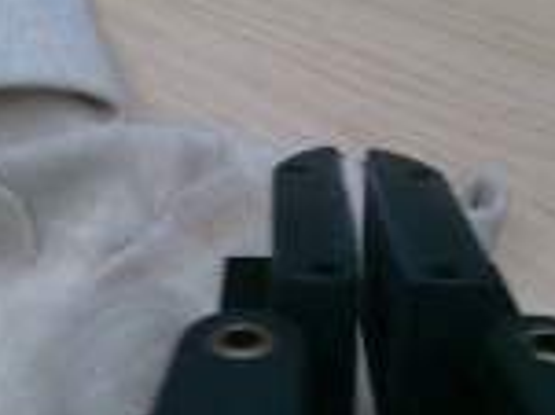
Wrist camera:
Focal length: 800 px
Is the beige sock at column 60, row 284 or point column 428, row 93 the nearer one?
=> The beige sock at column 60, row 284
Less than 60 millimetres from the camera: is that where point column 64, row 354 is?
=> No
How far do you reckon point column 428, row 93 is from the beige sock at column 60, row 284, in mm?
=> Approximately 98 millimetres
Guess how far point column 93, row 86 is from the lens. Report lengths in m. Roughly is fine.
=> Approximately 0.16 metres
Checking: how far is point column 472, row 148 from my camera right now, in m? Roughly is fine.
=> Approximately 0.19 metres
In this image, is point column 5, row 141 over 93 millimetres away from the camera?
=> Yes
